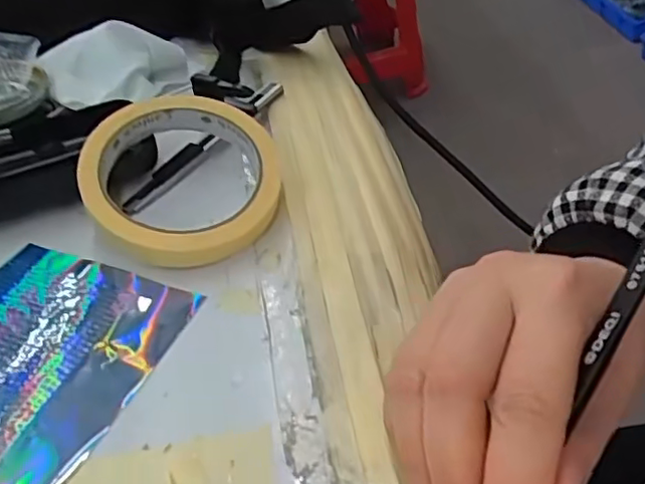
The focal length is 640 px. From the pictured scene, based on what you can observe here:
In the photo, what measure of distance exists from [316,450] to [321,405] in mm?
19

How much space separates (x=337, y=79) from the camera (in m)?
0.417

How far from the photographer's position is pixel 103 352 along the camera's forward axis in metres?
0.270

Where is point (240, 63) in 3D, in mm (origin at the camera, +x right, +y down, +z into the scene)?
(-57, -124, 443)

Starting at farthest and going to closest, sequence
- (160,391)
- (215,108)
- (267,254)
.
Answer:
(215,108)
(267,254)
(160,391)

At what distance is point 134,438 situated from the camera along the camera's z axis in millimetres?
241

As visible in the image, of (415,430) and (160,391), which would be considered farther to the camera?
(160,391)

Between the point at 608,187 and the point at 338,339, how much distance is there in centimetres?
12.8

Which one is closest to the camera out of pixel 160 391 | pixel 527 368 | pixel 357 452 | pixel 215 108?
pixel 527 368

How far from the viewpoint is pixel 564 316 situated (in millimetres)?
186

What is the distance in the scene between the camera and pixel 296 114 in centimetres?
38.8

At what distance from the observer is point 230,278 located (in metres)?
0.300

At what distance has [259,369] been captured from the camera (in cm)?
26.2

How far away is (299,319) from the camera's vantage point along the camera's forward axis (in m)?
0.277

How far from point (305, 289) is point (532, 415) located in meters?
0.134

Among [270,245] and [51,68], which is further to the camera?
[51,68]

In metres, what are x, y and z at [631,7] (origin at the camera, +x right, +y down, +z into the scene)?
(1.090, -0.828, 2.244)

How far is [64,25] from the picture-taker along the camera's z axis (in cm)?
50.1

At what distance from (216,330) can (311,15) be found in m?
0.249

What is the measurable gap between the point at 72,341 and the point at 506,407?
188 mm

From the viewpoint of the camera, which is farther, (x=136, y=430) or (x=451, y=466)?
(x=136, y=430)

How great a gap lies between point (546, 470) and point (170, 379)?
0.498 feet

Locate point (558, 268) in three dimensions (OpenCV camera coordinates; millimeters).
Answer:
(72, 8, 195)
